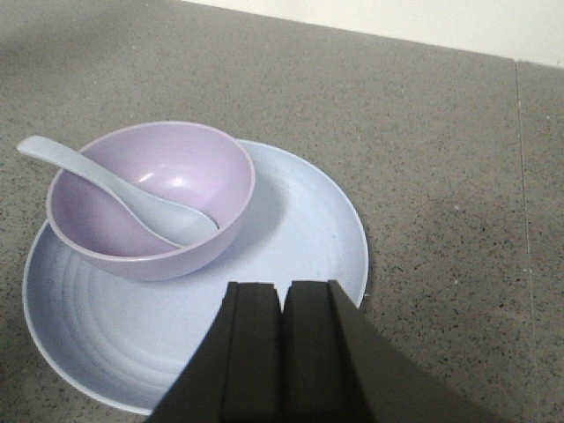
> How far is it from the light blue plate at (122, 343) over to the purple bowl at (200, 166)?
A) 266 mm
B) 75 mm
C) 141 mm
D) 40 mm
C
